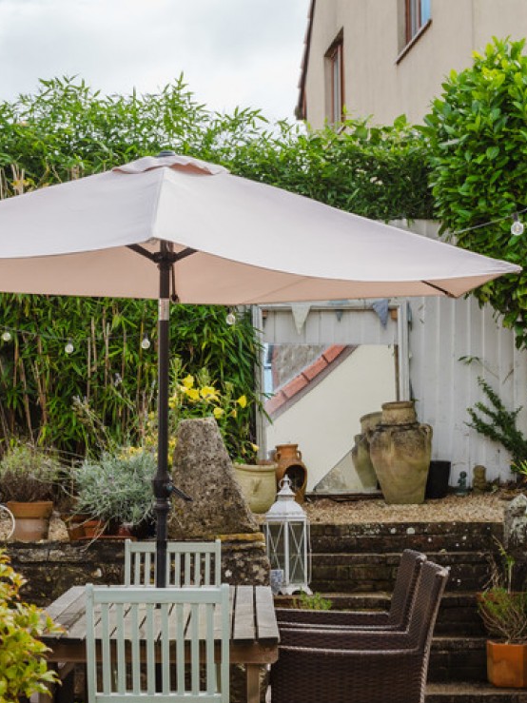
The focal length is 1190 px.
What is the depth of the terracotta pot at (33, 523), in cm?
727.7
